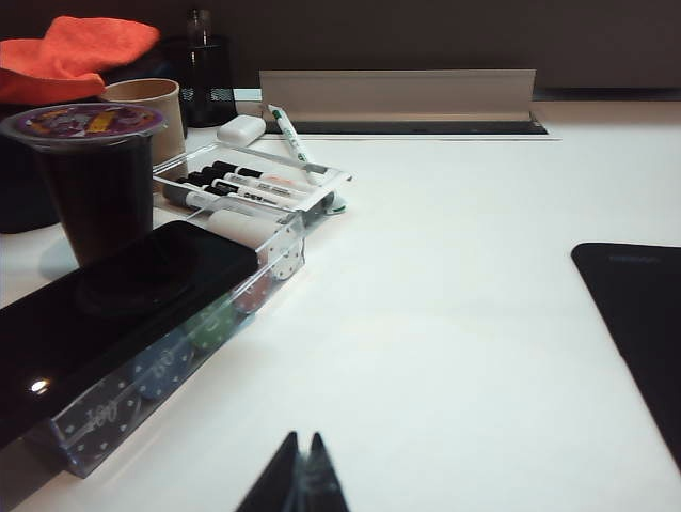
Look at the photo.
The 3D distance between the orange cloth at pixel (85,48) and the dark lidded cup at pixel (96,182) comes to 31.4 centimetres.
Between the dark lidded cup at pixel (96,182) and the surface at (131,89), the one that comes first in depth is the dark lidded cup at pixel (96,182).
Relative to the camera, the surface at (637,128) is deeper than the surface at (381,291) by 24.6 centimetres.
Seen from the camera, the surface at (601,205) lies at a depth of 43.4 centimetres.
The range from the camera to the orange cloth at pixel (85,48) is 52.5 centimetres.
In terms of distance to the camera, between the surface at (1,191) and the surface at (560,466) the larger belongs to the surface at (1,191).
Straight-line distance, the surface at (279,36) to the surface at (637,128): 46.9 centimetres.
Relative to the camera, the surface at (279,36) sits at a depth of 65.1 centimetres.
